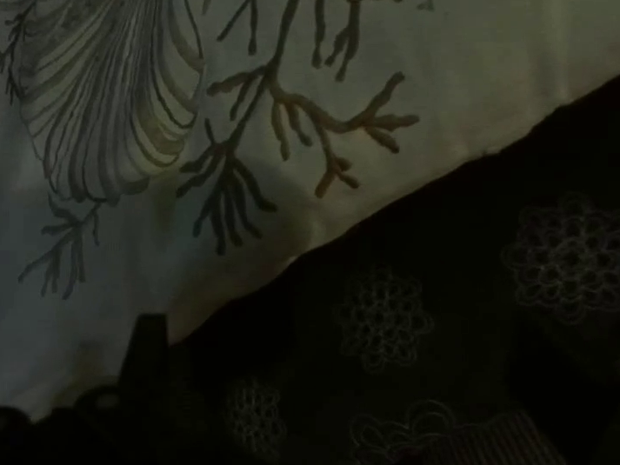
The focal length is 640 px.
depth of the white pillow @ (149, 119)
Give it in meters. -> 0.282 m from the camera.
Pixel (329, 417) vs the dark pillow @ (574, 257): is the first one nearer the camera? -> No.
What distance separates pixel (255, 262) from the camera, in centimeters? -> It's roughly 27.3 cm from the lens.
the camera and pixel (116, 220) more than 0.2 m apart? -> Yes.
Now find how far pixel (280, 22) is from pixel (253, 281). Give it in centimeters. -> Looks like 10.9 cm.
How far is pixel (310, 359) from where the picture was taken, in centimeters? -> 34.4 cm, roughly.
